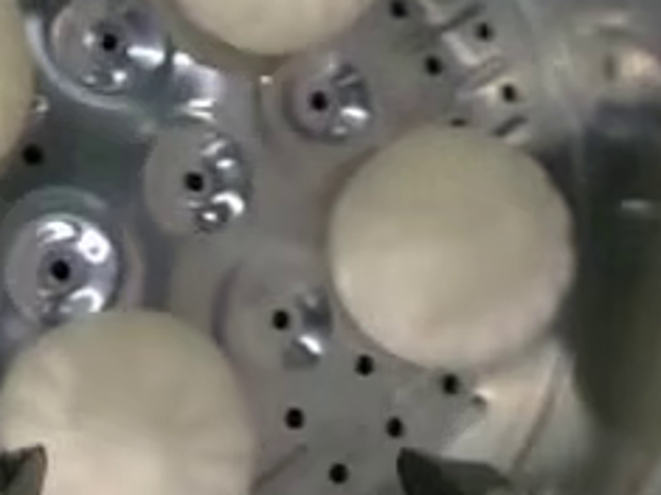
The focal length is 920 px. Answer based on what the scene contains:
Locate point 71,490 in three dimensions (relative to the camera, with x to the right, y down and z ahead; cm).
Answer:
(-6.9, 6.5, 23.9)

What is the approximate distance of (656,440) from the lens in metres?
0.277

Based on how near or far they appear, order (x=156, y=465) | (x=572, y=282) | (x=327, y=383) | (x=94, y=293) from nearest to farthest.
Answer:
(x=156, y=465) < (x=94, y=293) < (x=327, y=383) < (x=572, y=282)

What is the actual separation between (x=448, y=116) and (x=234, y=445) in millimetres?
139

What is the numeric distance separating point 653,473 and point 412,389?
0.075 metres

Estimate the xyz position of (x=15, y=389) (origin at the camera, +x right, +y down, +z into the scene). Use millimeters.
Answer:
(-88, 40, 247)

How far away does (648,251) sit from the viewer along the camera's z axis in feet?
0.998

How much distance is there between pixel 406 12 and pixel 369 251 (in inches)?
3.64

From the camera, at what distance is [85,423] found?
0.240 m

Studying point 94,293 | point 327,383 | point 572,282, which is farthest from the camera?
point 572,282

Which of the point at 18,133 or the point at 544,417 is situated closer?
the point at 18,133

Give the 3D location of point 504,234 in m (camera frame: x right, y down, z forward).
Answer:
(0.049, -0.004, 0.280)

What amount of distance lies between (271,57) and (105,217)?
0.254ft

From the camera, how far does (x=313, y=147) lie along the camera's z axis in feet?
1.009

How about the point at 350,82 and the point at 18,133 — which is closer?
the point at 18,133

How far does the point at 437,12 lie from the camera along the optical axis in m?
0.331

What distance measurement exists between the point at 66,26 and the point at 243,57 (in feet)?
0.191

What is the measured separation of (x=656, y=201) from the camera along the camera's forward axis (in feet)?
0.998

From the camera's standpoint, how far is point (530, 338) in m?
0.298

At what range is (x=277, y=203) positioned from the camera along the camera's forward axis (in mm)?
300

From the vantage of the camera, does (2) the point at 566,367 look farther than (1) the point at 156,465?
Yes

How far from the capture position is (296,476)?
0.294 meters

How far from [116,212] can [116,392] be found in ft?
0.202
